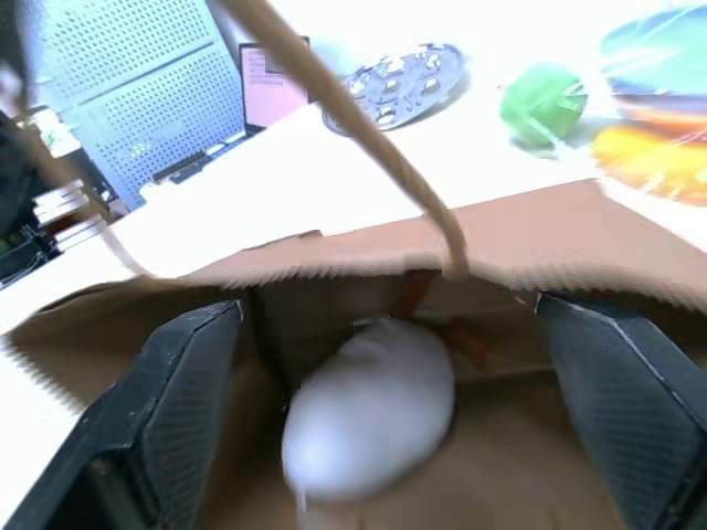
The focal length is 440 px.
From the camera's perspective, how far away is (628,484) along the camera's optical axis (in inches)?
2.74

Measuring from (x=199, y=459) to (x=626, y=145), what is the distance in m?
0.358

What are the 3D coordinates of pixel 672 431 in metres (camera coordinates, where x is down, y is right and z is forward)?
(0.023, 0.046, 0.061)

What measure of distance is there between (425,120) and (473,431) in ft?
1.413

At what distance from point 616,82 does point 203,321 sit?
0.380 m

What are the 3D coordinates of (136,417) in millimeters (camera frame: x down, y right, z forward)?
(21, -29, 60)

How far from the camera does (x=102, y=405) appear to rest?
6.3 cm

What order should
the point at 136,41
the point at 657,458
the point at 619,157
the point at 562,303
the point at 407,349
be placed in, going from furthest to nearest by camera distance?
1. the point at 136,41
2. the point at 619,157
3. the point at 407,349
4. the point at 562,303
5. the point at 657,458

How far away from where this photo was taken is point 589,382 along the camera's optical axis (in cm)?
8.0

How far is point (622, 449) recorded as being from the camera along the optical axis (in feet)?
0.233

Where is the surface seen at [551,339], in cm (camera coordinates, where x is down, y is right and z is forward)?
(1.6, 4.4, 9.3)

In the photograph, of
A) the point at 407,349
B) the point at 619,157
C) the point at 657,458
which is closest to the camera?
the point at 657,458

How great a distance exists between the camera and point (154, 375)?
0.220 ft

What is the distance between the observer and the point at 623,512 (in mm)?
72

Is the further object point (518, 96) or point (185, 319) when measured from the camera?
point (518, 96)

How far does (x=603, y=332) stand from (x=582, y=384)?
0.041 ft

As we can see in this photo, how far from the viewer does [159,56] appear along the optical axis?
1121 millimetres

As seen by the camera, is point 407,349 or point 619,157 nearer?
point 407,349

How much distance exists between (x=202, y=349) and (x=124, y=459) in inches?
0.95

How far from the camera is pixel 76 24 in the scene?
100.2 cm

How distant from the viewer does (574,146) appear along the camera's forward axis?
1.165 feet

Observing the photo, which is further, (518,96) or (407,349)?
(518,96)
